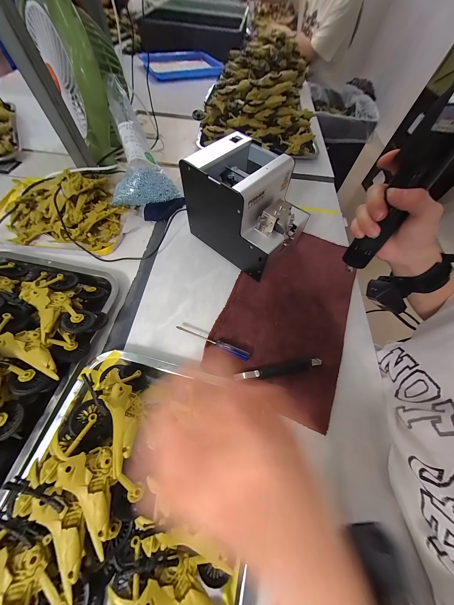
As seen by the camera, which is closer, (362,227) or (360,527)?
(360,527)

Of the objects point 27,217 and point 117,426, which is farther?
point 27,217

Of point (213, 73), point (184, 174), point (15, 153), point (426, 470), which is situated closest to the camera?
point (426, 470)

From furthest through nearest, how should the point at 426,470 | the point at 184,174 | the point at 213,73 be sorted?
the point at 213,73 > the point at 184,174 > the point at 426,470

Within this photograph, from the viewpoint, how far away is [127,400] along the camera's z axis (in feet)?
0.705

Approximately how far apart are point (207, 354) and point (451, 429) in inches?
10.08

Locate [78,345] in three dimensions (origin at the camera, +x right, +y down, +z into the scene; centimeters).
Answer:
(-20.3, 5.9, 26.1)

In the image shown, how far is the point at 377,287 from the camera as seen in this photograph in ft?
0.946

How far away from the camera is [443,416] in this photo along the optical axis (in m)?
0.177

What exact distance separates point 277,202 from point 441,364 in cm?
28.9

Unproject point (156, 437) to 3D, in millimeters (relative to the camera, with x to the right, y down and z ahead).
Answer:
(-74, 140, 198)

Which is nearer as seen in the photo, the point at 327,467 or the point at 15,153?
the point at 327,467

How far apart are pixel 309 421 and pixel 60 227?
0.519 metres

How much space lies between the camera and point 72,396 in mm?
248

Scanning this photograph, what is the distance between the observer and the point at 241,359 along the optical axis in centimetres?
28.4

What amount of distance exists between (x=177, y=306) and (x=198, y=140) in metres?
0.493

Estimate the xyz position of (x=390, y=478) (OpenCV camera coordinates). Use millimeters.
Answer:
(205, 221, 240)

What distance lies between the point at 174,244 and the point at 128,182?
0.145m

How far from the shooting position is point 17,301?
251 mm

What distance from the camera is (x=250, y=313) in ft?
1.051

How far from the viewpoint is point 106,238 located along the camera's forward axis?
36.4 cm

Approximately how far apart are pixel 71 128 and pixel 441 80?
2206mm

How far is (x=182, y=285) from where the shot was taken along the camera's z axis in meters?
0.350
